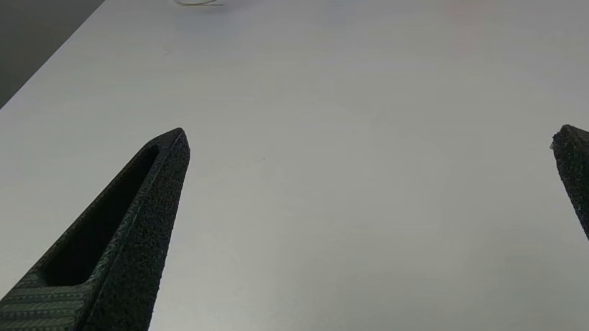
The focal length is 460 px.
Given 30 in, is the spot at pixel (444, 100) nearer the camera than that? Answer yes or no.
yes

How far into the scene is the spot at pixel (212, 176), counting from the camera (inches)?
Close to 12.6 in.

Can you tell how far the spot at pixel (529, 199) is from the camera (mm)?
It's roughly 275 mm from the lens.

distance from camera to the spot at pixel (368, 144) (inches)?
The spot at pixel (368, 144) sits about 12.9 in away.

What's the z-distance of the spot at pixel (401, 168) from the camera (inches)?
Somewhere near 12.1 in.

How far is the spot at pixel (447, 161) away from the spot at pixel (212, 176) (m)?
Close to 0.160 m.

